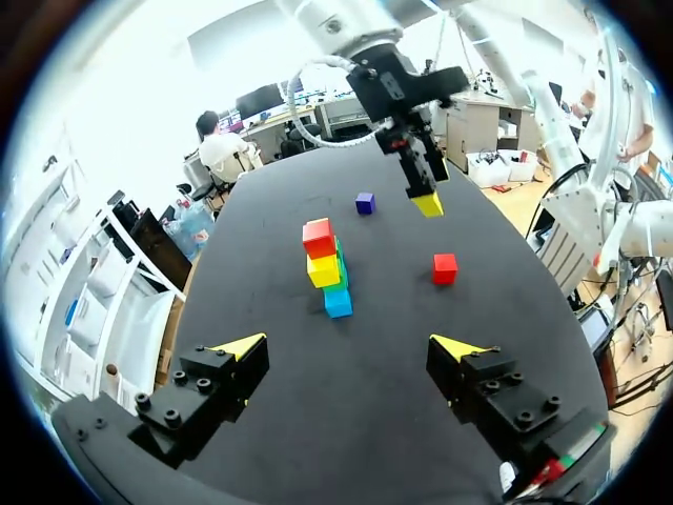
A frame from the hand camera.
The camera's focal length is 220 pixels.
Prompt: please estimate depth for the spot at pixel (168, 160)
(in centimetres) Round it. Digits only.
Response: 182

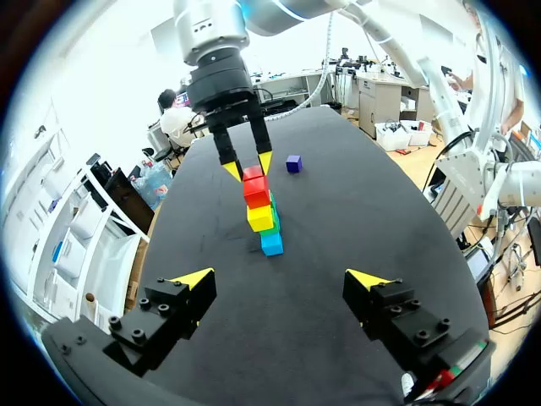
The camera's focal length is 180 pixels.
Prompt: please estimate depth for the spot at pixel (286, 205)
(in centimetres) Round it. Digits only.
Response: 37

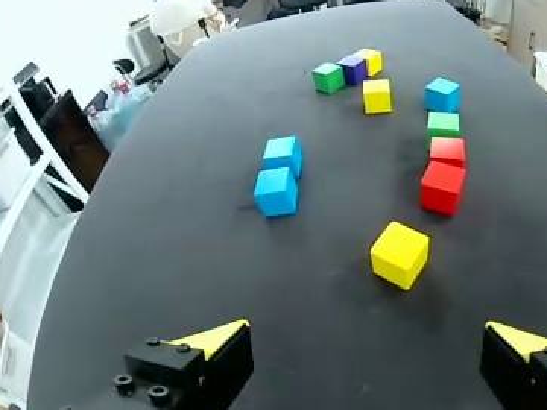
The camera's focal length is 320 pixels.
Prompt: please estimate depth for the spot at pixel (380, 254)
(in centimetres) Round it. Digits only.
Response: 20

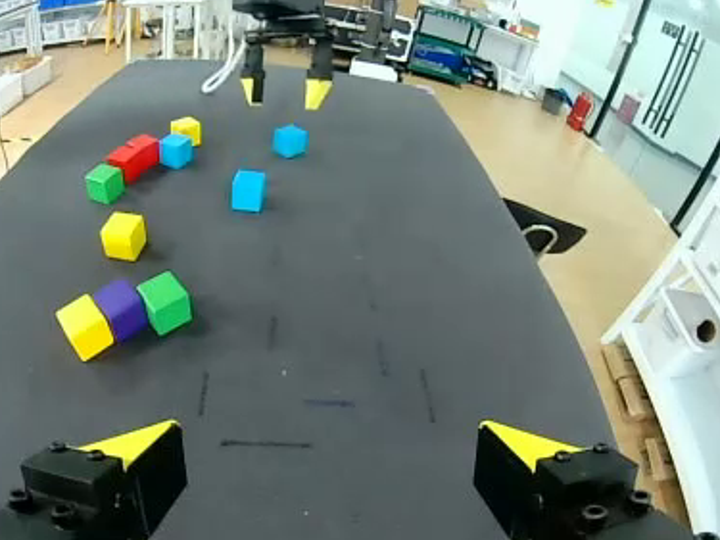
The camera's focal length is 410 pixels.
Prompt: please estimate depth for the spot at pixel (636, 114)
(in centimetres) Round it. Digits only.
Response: 336

